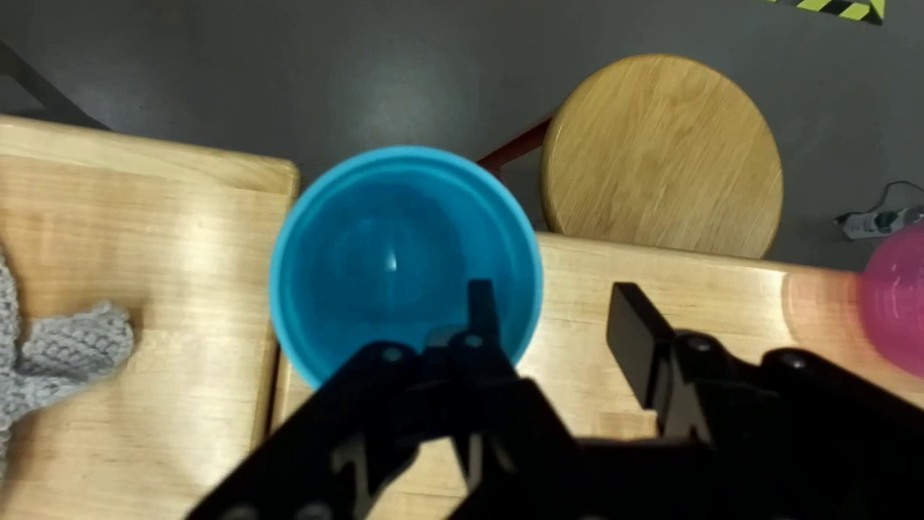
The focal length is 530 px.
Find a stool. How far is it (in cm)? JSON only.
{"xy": [662, 170], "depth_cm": 67.3}
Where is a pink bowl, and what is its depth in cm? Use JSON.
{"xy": [893, 276], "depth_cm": 32.0}
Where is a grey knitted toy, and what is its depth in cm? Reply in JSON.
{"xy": [75, 349], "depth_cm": 25.8}
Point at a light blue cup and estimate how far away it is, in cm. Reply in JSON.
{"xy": [402, 262], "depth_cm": 23.1}
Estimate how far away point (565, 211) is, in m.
0.650
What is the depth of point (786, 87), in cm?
152.5
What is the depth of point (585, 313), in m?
0.314
